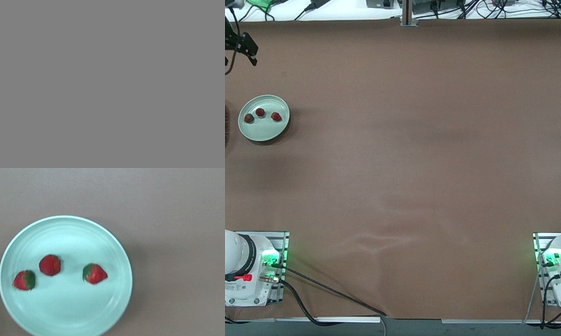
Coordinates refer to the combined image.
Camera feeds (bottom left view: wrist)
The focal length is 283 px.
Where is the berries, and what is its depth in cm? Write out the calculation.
Pixel: (50, 265)
Opposite edges: (49, 254), (49, 276)
Apparent size = 276 - 254 = 22 px
Real size ≈ 3.1 cm
Distance from the camera = focal length · real size / apparent size = 283 · 3.1 / 22 = 39.9 cm
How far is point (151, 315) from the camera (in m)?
0.465
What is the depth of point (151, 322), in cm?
46.7
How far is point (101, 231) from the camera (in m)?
0.412
